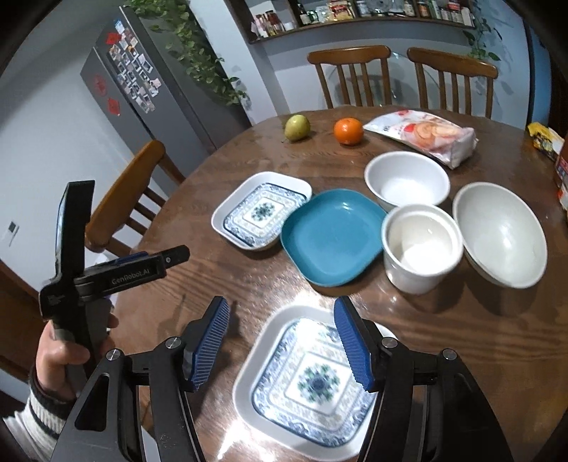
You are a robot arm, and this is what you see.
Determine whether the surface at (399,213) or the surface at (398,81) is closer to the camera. The surface at (399,213) is nearer the lens.
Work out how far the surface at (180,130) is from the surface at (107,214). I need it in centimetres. 88.3 cm
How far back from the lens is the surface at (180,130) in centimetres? Close to 107.9 cm.
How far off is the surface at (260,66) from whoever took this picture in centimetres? About 102.4 cm.
